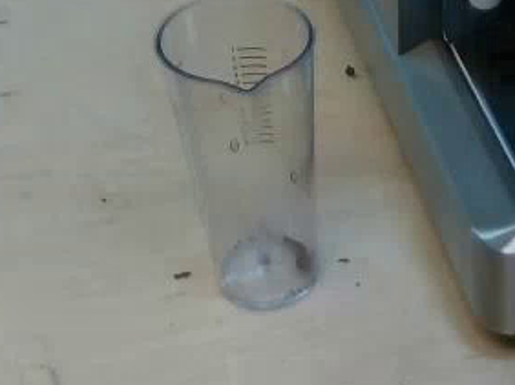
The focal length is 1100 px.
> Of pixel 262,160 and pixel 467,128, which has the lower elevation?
Pixel 467,128
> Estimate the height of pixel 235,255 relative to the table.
Roughly 26 millimetres
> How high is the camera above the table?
Roughly 319 millimetres
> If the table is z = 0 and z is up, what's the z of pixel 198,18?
Roughly 106 millimetres
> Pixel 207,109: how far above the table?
Roughly 99 millimetres
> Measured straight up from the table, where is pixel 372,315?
Roughly 0 millimetres
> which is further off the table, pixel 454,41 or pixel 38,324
Pixel 454,41
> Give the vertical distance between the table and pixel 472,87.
Roughly 55 millimetres
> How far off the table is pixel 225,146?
Roughly 84 millimetres
